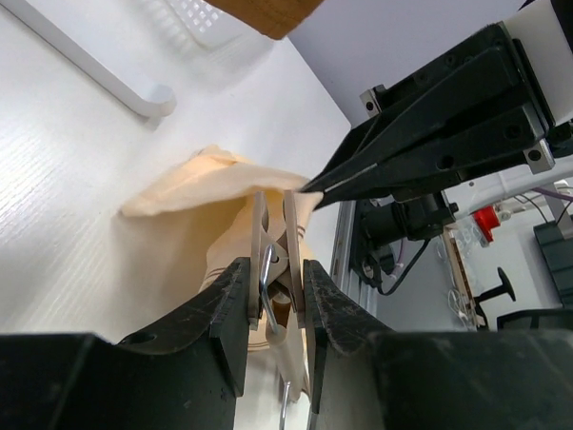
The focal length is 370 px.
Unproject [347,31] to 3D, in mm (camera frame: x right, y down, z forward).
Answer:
(117, -348, 709)

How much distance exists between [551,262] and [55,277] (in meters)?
2.885

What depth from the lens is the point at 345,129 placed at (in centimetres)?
74.3

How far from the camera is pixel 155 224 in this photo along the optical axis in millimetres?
311

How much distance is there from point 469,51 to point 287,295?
157 millimetres

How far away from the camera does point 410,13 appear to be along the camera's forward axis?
669 millimetres

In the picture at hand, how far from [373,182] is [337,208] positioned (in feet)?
1.268

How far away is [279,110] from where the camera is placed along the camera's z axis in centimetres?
55.7

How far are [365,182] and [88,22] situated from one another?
27.6 cm

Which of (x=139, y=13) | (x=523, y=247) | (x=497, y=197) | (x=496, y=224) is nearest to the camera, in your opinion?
(x=139, y=13)

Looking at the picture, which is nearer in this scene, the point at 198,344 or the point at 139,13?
the point at 198,344

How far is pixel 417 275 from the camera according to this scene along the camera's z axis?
75.7 cm

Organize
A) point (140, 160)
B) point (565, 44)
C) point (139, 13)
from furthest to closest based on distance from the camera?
point (139, 13)
point (140, 160)
point (565, 44)

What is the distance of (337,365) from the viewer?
1.72 inches

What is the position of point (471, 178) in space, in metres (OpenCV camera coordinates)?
(0.114, -0.023, 0.227)

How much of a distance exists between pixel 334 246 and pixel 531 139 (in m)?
0.373

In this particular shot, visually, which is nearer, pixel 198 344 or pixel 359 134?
pixel 198 344

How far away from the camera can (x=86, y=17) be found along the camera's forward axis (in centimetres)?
33.6

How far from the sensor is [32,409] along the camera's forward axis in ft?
0.099

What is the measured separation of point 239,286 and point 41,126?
0.240m

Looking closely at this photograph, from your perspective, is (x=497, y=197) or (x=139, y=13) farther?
(x=497, y=197)

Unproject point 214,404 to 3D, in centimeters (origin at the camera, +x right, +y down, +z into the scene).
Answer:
(-1.5, 3.9, 7.5)

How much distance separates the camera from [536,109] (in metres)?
0.177
